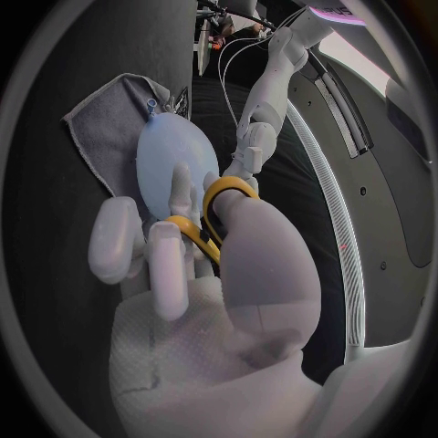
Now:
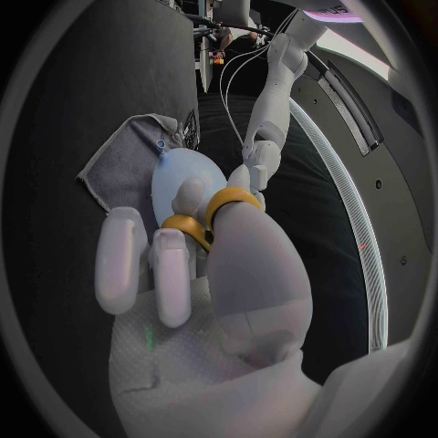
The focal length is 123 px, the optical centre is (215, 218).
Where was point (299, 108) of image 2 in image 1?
[293, 107]
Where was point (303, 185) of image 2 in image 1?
[289, 181]
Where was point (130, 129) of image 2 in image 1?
[122, 86]
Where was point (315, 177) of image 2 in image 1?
[301, 175]
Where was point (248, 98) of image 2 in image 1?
[242, 88]
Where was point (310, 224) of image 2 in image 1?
[293, 219]
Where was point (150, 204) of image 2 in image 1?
[133, 170]
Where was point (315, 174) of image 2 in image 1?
[301, 172]
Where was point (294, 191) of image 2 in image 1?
[279, 184]
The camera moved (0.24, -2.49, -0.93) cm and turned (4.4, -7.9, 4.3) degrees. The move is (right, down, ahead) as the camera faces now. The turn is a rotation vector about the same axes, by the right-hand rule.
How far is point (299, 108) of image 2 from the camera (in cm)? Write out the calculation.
Match in image 1: (293, 107)
Lens distortion: too large to triangulate
Estimated depth ≈ 152.1 cm
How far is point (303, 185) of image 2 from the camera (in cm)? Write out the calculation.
Match in image 1: (289, 181)
Lens distortion: too large to triangulate
Estimated depth ≈ 105.3 cm
